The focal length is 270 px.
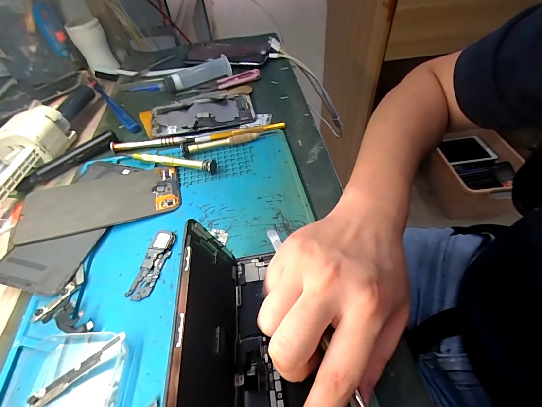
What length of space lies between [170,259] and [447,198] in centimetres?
108.8

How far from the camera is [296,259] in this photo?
174 mm

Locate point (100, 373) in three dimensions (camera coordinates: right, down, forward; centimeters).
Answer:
(-11.7, 11.7, 18.8)

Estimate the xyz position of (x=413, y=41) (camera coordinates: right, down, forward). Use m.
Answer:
(0.353, -0.401, 0.676)

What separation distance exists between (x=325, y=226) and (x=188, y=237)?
0.095m

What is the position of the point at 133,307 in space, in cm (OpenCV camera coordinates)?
(-10.9, 8.3, 21.7)

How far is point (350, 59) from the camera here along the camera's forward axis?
3.279ft

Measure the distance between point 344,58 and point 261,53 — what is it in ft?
2.132

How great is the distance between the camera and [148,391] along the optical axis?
0.181 metres

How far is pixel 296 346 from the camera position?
140mm

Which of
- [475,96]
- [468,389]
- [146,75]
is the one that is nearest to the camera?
[475,96]

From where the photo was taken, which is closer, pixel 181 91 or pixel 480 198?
pixel 181 91

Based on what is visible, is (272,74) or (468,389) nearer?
(468,389)

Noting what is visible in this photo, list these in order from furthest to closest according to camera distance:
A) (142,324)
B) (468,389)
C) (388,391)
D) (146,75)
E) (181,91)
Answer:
1. (146,75)
2. (181,91)
3. (468,389)
4. (142,324)
5. (388,391)

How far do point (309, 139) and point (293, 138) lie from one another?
0.022 metres

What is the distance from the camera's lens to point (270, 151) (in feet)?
1.055

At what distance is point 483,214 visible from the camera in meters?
1.070

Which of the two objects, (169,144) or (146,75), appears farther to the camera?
(146,75)

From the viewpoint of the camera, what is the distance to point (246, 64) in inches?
17.94

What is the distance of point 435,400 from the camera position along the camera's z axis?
35.4 cm

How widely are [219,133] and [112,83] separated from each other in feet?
0.909

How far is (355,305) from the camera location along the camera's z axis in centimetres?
14.9

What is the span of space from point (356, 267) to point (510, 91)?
0.217 meters
